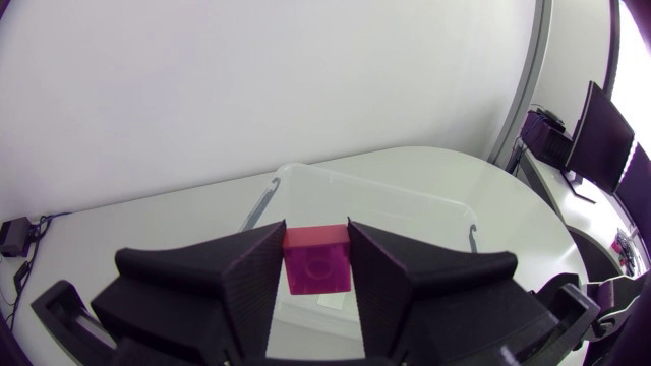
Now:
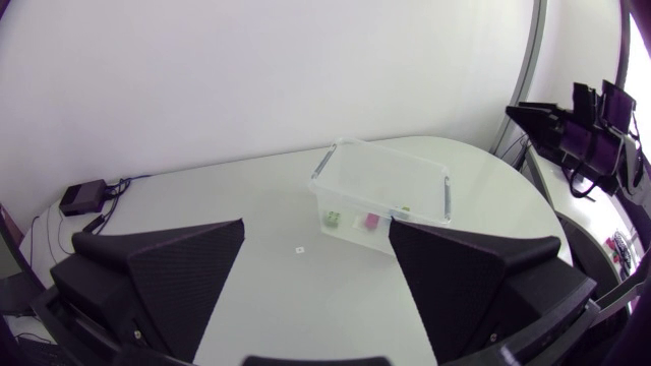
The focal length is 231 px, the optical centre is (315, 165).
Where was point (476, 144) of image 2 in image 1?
[471, 151]
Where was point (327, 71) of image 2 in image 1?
[272, 60]
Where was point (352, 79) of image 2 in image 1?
[311, 71]
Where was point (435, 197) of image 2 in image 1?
hidden
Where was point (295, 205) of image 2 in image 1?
hidden
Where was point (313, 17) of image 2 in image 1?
out of view
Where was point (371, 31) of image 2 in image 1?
[339, 1]
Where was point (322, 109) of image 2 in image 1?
[269, 116]
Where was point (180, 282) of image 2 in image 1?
on the gripper
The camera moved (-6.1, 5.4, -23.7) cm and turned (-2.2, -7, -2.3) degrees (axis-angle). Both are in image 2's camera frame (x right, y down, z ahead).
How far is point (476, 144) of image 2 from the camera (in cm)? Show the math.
In image 1: (471, 151)
Lens distortion: too large to triangulate
Depth by eye ≈ 117.9 cm
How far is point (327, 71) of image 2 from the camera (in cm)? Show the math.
In image 1: (272, 60)
Lens distortion: too large to triangulate
Depth by eye ≈ 67.0 cm
